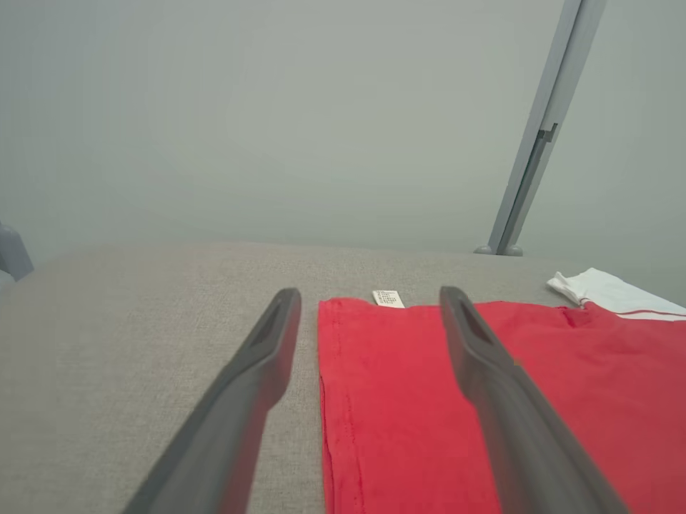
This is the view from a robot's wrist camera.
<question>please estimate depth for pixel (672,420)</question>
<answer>Somewhere near 8.6 inches.</answer>
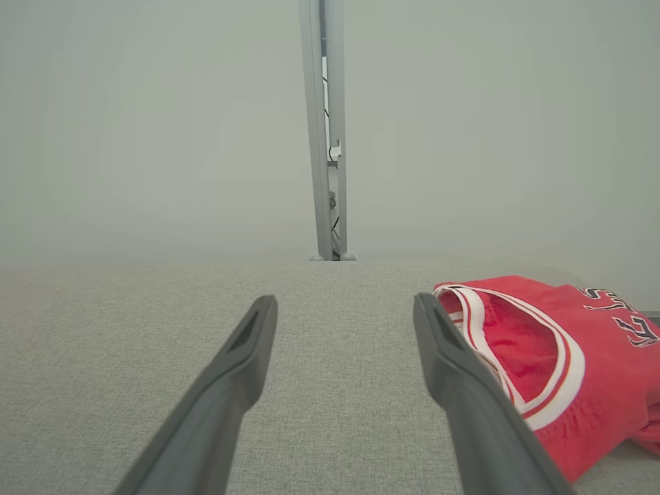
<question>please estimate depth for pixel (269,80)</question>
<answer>Somewhere near 27.4 inches.</answer>
